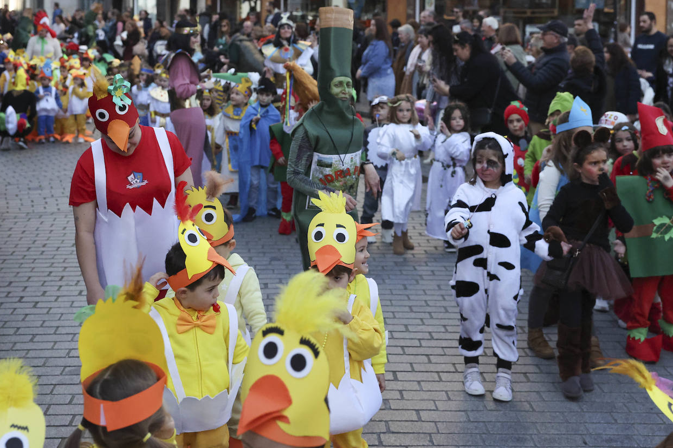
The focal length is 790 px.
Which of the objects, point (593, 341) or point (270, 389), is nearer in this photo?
point (270, 389)

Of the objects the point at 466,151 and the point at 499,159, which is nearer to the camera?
the point at 499,159

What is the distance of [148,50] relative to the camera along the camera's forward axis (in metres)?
22.2

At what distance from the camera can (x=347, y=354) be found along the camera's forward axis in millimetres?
3493

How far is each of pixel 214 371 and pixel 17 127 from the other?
43.5 feet

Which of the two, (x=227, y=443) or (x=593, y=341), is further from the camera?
(x=593, y=341)

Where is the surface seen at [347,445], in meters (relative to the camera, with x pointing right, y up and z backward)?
(0.05, -1.01, -3.61)

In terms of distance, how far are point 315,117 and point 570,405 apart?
2.55 metres

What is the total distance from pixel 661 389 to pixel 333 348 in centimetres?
137

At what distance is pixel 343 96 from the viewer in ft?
17.6

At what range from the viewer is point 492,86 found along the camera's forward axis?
8891 mm

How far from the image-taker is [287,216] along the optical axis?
9.48 meters

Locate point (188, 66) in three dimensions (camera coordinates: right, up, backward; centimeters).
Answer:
(-173, 184, -924)

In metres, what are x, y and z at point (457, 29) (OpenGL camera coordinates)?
(2.30, 3.70, -15.08)

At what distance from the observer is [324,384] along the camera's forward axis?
7.48 ft

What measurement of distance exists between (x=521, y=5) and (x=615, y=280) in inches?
739

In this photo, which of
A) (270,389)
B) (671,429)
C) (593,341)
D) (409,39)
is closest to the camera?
(270,389)

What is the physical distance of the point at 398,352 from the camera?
19.5ft

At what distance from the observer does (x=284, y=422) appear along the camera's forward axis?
219 centimetres

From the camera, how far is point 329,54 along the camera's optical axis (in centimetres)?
532

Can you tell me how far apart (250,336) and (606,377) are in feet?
9.09

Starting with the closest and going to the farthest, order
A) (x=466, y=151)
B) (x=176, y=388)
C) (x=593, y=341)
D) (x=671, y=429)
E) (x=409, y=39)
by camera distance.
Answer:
(x=176, y=388), (x=671, y=429), (x=593, y=341), (x=466, y=151), (x=409, y=39)

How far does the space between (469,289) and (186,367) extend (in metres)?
2.33
